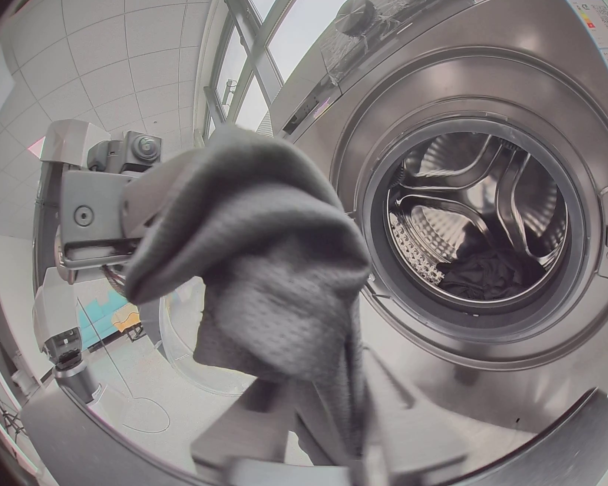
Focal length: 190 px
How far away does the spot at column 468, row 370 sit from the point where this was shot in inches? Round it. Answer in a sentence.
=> From the lens, the spot at column 468, row 370 is about 9 inches away.
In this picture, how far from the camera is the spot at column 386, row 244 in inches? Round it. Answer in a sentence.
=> In camera coordinates, the spot at column 386, row 244 has a depth of 13 inches.
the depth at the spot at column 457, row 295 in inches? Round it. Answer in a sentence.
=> The spot at column 457, row 295 has a depth from the camera of 12 inches.
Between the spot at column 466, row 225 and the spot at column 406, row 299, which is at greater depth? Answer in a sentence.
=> From the camera's viewpoint, the farther of the spot at column 466, row 225 and the spot at column 406, row 299 is the spot at column 466, row 225.
